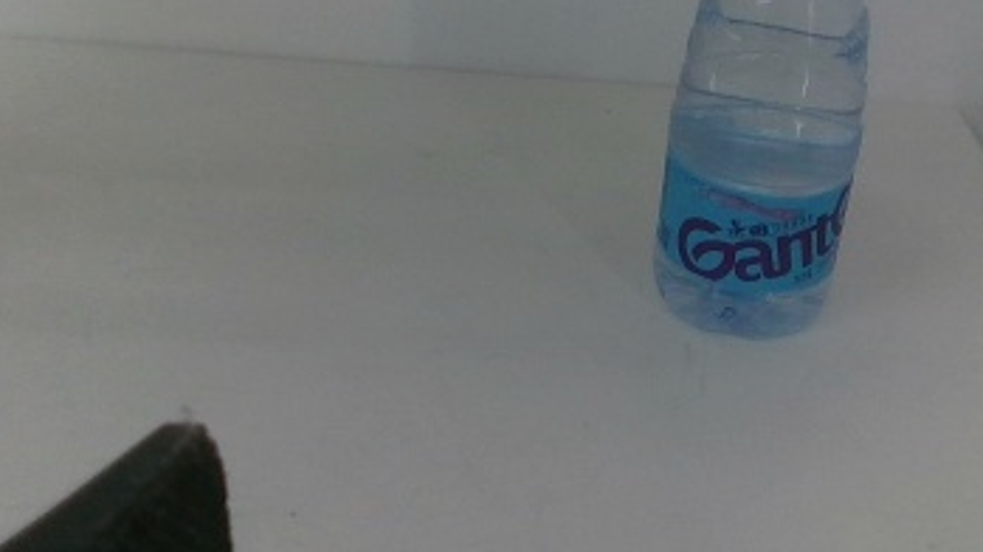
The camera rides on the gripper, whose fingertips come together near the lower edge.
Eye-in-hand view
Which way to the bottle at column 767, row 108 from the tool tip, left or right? Looks like right.
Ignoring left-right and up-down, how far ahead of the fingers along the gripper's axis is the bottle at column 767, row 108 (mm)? 290 millimeters in the pointing direction.
